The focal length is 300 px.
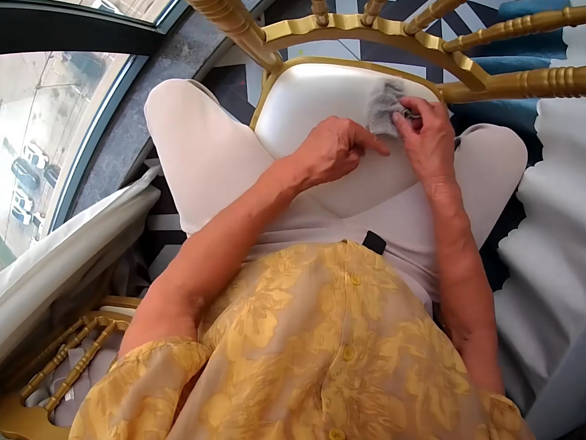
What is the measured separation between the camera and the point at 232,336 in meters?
0.23

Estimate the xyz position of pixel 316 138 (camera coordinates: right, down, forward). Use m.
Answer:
(0.030, -0.103, 0.366)

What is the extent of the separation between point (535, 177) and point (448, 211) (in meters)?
0.30

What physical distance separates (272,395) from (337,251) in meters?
0.18

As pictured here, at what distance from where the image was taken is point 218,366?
20.5cm

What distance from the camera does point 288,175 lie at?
13.76 inches

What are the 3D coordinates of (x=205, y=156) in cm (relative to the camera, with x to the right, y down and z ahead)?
(-13.2, -9.8, 43.4)

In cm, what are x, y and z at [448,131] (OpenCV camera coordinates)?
(21.7, -12.4, 36.1)

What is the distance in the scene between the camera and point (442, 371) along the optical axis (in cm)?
22.7

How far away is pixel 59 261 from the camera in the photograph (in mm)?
446

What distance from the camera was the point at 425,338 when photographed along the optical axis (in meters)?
0.25

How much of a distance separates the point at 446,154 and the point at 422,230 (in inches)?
5.29

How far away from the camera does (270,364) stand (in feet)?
0.65

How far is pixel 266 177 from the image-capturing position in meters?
0.35

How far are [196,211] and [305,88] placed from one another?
0.27 m

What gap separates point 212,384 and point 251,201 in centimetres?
20.8

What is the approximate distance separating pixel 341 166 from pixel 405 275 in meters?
0.18

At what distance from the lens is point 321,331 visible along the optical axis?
0.823 ft
